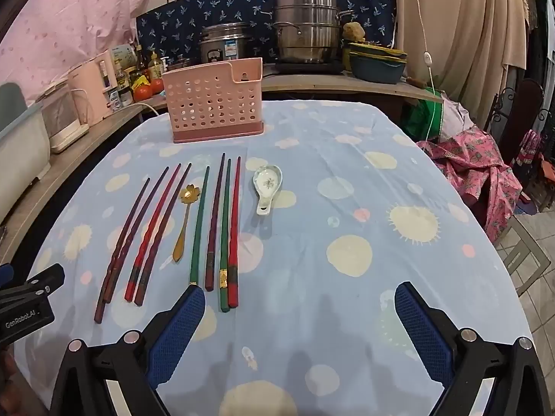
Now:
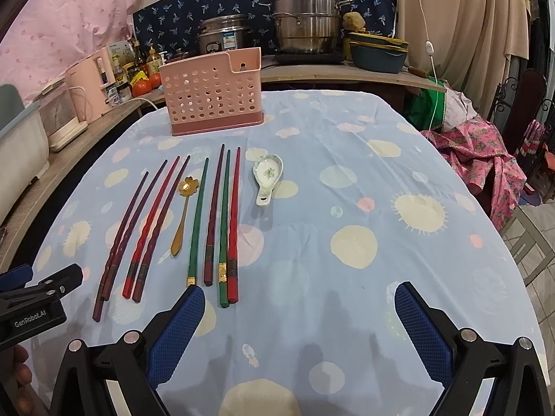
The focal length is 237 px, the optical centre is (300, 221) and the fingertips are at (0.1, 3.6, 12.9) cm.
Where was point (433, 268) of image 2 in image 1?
[426, 277]
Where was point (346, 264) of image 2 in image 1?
[341, 272]
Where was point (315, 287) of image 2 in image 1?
[311, 295]
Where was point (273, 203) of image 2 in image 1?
[272, 213]
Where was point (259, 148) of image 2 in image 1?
[259, 158]
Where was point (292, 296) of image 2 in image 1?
[289, 304]
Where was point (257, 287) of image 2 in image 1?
[255, 294]
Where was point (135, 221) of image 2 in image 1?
[137, 227]
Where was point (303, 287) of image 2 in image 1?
[299, 295]
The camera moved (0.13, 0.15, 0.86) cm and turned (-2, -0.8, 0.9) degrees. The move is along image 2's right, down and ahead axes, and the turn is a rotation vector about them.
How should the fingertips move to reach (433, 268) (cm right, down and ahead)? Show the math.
Match in image 1: (426, 277)
Lens distortion: too large to triangulate
Estimated depth ≈ 19.1 cm
Right of the camera ≈ 12.3 cm
Down from the camera ≈ 4.4 cm
Offset = (right, down, depth) - fingertips = (12.3, 4.4, 19.1) - (0.1, 3.6, 12.9) = (12.2, 0.8, 6.2) cm
If I closed now, would that point be between the fingertips? no
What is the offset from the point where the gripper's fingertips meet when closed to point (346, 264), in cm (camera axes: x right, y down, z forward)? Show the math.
Match in image 1: (341, 272)
Lens distortion: small
Corrected for the turn = (341, 272) rotated by (2, 0.8, -0.9) degrees = (345, 263)
Shift in x = 345 - 346 = -1 px, too small to triangulate
Estimated depth ≈ 19.8 cm
Right of the camera = (x - centre x) × depth / focal length = (346 - 300) × 19.8 / 237 = 3.8 cm
Down from the camera = (y - centre y) × depth / focal length = (264 - 221) × 19.8 / 237 = 3.6 cm
Offset = (right, down, depth) - fingertips = (3.8, 3.6, 19.8) - (0.1, 3.6, 12.9) = (3.7, 0.0, 6.9) cm
If I closed now, would that point be between the fingertips? no
